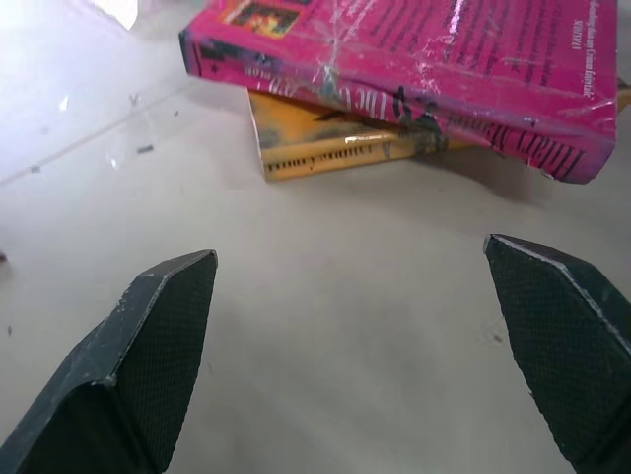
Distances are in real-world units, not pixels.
The spot at [319, 241] from the spot at [568, 20], distance? A rough figure will do. Spell it out.
Answer: eighteen centimetres
dist the spot at [603, 402] to the spot at [339, 42]? A rough figure will do. Spell it out.
Answer: nineteen centimetres
I'm wondering how far the spot at [380, 294] is from the spot at [293, 195]. A rough figure will do. Spell it out.
Answer: seven centimetres
Say whether the spot at [603, 402] sits closer to the lens than the spot at [319, 241] does. Yes or no?
Answer: yes
From this vantage point, how far off is the spot at [172, 141]? A rough figure will do. Spell it out.
Answer: twenty-two centimetres
